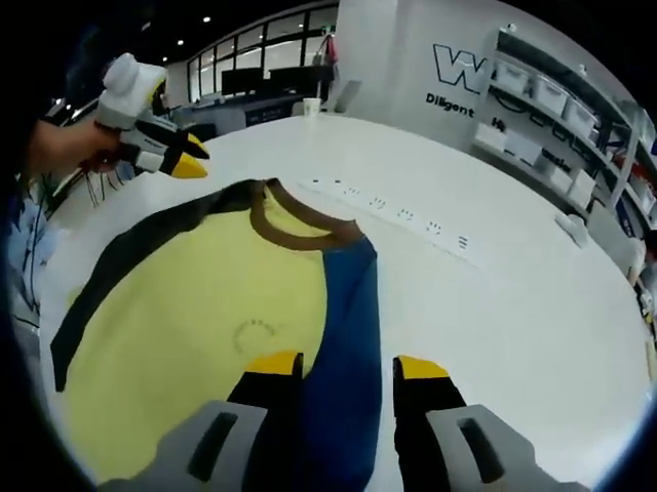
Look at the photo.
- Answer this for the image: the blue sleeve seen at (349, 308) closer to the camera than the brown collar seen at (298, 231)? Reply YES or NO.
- YES
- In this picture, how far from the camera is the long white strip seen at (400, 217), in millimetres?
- about 271 mm
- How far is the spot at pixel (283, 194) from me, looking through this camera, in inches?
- about 10.0 in
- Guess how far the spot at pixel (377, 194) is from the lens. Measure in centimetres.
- about 30.8 cm
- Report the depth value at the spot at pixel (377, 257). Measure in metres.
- about 0.217 m
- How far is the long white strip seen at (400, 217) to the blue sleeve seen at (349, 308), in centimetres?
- about 15.9 cm
